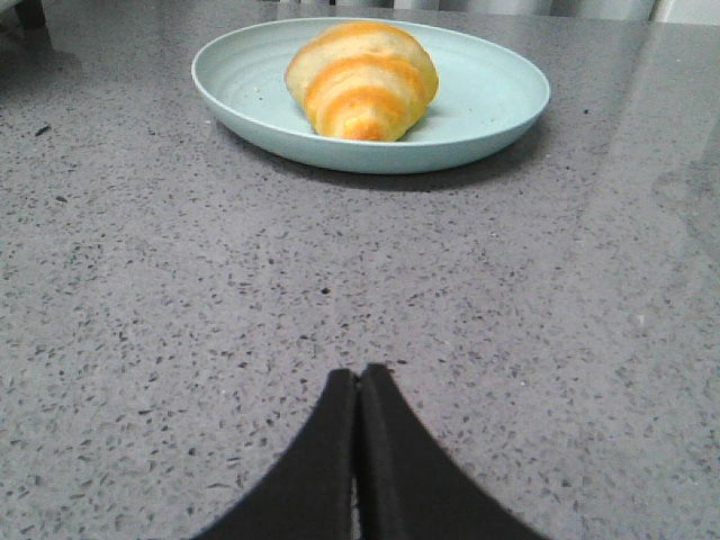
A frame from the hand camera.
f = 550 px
What's the distance to the bread near 363,79 from the camera position in millimeters? -> approx. 276 millimeters
Range to the spot at pixel 6,126 in millimeters? -> approx. 296 millimeters
I want to know how far the pale blue plate near 496,100 is from the camera. (Unit: millimeters) -> approx. 347 millimeters
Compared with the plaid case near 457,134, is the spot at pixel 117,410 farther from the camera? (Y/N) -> no plaid case in this image
What's the camera depth reading for the spot at pixel 136,179 in millimeters? -> approx. 260 millimeters
